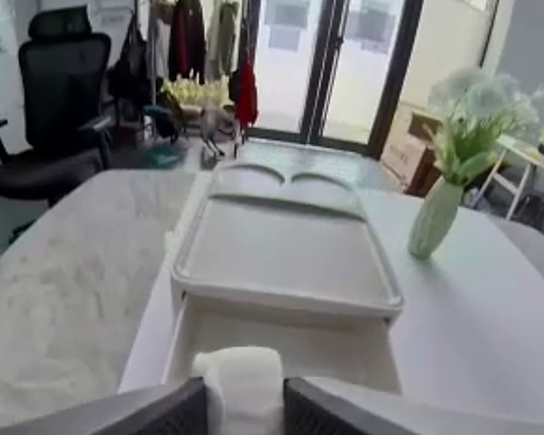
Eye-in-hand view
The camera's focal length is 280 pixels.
**What distance separates the box at pixel (x=289, y=340) from the spot at pixel (x=475, y=105)? Measure in m.**
Around 0.33 m.

